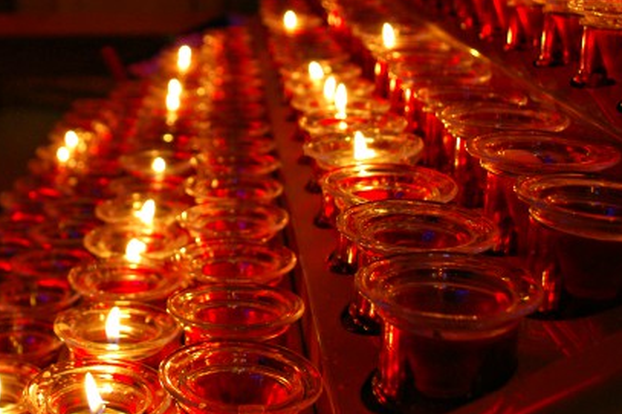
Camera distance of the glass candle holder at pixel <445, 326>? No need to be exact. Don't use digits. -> Sixty centimetres.
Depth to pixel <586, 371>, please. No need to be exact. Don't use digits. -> Fifty-two centimetres.
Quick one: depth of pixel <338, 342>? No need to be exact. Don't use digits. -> Seventy-one centimetres.
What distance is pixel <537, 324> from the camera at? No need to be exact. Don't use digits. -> Sixty-six centimetres.
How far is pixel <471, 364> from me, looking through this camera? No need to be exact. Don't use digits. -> Sixty-one centimetres.
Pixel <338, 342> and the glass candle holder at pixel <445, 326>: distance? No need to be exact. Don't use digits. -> Eleven centimetres.
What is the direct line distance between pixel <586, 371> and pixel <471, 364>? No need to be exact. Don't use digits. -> Ten centimetres.
